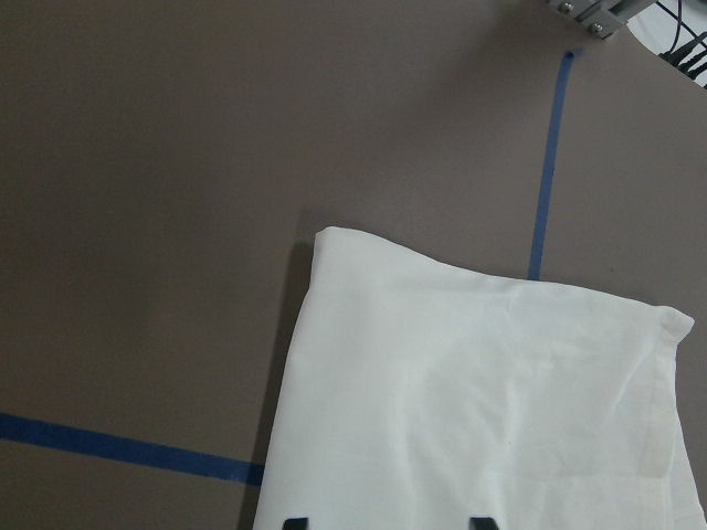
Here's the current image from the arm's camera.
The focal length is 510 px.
Query: I need to know: is pixel (x=661, y=337) nearer the camera than pixel (x=520, y=497) is?
Options: No | Yes
Result: No
Query: distance camera pixel (x=514, y=241)
Options: 24.9 in | 7.7 in | 13.8 in
Result: 13.8 in
Query: What's the range from the camera to pixel (x=558, y=322)?
Options: 29.6 in | 14.0 in | 132.0 in | 62.5 in
Result: 14.0 in
Query: Estimate the camera's range to pixel (x=119, y=351).
Options: 13.9 in | 9.4 in
Result: 9.4 in
Query: what is distance of pixel (x=289, y=407) to the camera
Options: 38.1 in | 72.7 in | 19.9 in | 10.4 in
Result: 10.4 in
